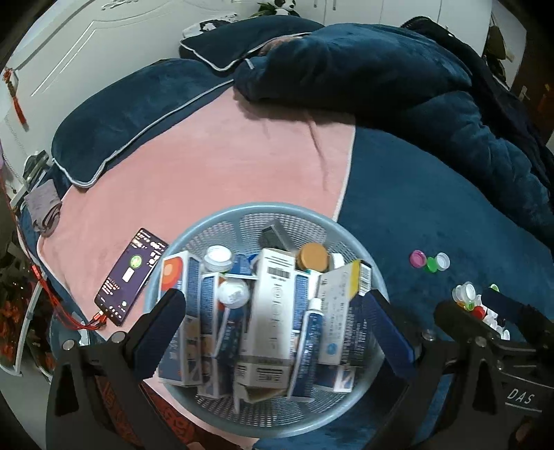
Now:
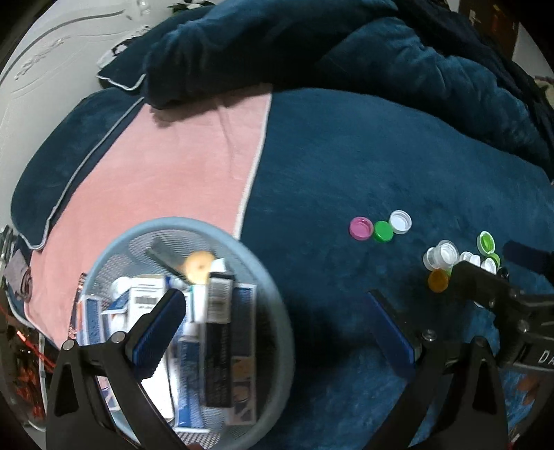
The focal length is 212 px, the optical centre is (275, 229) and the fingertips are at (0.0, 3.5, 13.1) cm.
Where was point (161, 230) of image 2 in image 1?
[285, 214]
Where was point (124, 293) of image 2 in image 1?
[244, 261]
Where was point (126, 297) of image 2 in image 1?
[253, 265]
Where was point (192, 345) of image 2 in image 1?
[320, 318]
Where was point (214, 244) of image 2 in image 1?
[333, 240]
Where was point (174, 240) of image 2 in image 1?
[294, 227]
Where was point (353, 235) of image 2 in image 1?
[412, 262]
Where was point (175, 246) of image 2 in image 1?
[291, 232]
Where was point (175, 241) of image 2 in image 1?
[294, 229]
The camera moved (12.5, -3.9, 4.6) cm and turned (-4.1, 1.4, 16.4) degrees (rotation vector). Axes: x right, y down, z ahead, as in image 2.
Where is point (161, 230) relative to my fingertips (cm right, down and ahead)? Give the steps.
Match in image 1: (285, 214)
Lens distortion: too large to triangulate
Depth ≈ 21.0 cm
Right of the camera ≈ -12.6 cm
Down from the camera ≈ 0.1 cm
From the fingertips = (right, down, depth) - fingertips = (-12.6, 0.1, 21.0) - (0.0, 3.5, 13.1) = (-12.6, -3.4, 7.9) cm
Would the fingertips close on that exact spot? no
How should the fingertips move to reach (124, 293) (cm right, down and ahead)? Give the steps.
Match in image 1: (244, 261)
Lens distortion: too large to triangulate
Depth ≈ 17.3 cm
Right of the camera ≈ -15.9 cm
Down from the camera ≈ 6.7 cm
From the fingertips = (right, down, depth) - fingertips = (-15.9, 6.7, 17.3) - (0.0, 3.5, 13.1) = (-15.9, 3.2, 4.2) cm
Would the fingertips close on that exact spot? no
